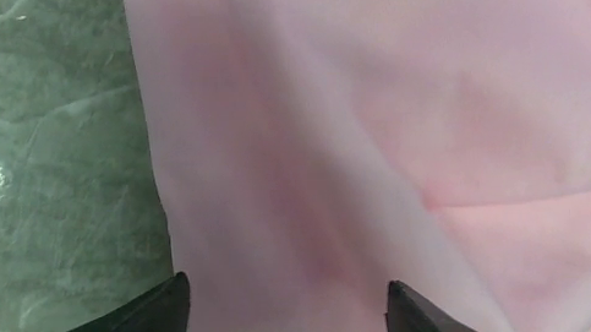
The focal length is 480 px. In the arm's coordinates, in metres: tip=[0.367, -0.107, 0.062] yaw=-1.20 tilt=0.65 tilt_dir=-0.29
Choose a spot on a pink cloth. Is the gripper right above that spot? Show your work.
Pink cloth: at (455, 115)
Where the gripper would land: (258, 256)
Error right in the image: about 0.083 m
Error up in the image: about 0.044 m
Image right, in the arm's axes = (cos(yaw), sin(yaw)) = (cos(-1.20), sin(-1.20)) = (0.362, -0.932)
Image up, in the arm's axes = (-sin(yaw), cos(yaw)) = (0.932, 0.362)
Move = error right * image right + error up * image up = 0.083 * (0.362, -0.932) + 0.044 * (0.932, 0.362) = (0.071, -0.061) m
New position = tip + move = (0.367, -0.107) + (0.071, -0.061) = (0.438, -0.168) m
Length of the move = sqrt(0.071^2 + (-0.061)^2) = 0.094 m
Lined up (within 0.02 m)? 0.094 >= 0.02, so no
